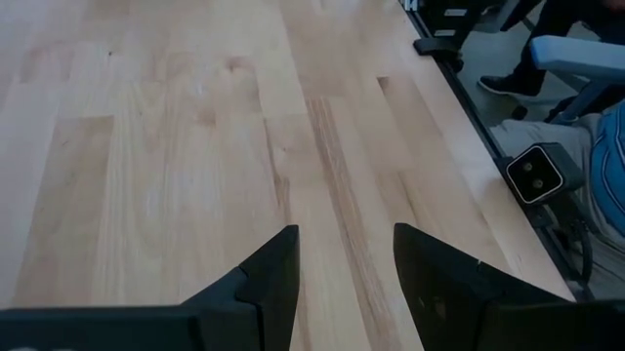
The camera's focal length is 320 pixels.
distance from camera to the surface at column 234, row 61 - 36 centimetres
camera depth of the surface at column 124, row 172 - 27 centimetres
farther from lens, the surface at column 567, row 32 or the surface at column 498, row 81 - the surface at column 498, row 81
